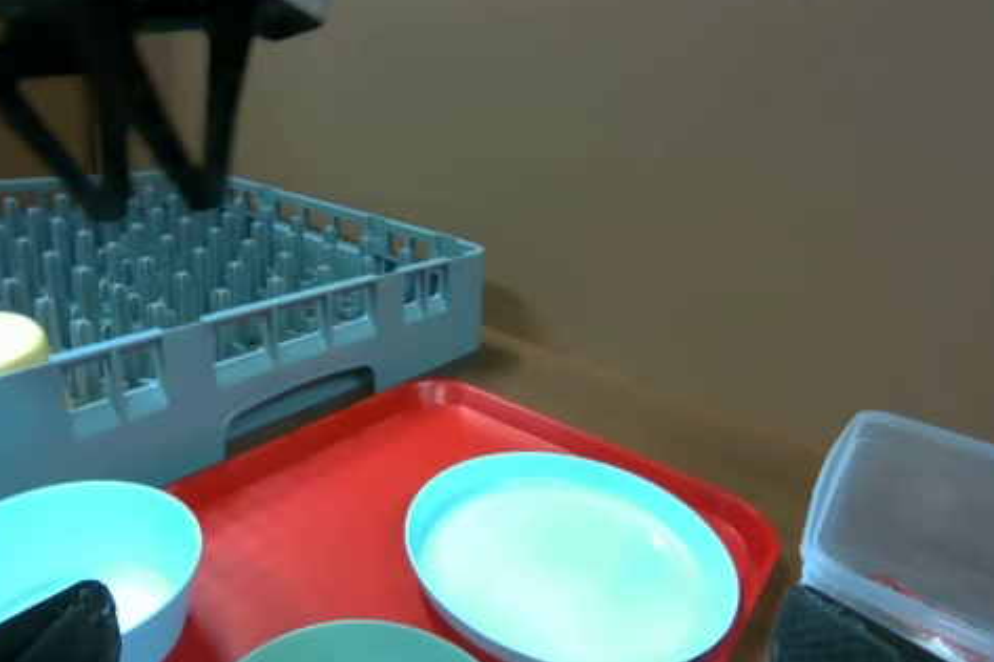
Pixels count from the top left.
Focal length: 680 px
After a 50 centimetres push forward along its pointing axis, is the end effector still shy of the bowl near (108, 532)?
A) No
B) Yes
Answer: A)
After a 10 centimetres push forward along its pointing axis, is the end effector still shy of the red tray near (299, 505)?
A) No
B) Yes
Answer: B)
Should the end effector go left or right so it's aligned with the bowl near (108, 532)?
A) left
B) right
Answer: A)
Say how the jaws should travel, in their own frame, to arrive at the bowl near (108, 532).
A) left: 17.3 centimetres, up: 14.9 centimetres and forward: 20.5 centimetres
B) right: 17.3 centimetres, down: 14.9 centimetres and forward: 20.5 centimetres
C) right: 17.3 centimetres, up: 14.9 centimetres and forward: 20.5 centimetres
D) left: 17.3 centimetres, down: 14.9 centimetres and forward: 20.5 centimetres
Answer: D)
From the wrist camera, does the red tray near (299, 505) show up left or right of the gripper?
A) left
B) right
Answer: A)
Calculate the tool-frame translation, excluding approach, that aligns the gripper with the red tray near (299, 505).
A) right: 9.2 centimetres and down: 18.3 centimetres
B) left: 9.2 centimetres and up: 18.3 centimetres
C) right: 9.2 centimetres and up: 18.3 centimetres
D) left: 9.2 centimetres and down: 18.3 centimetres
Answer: D)
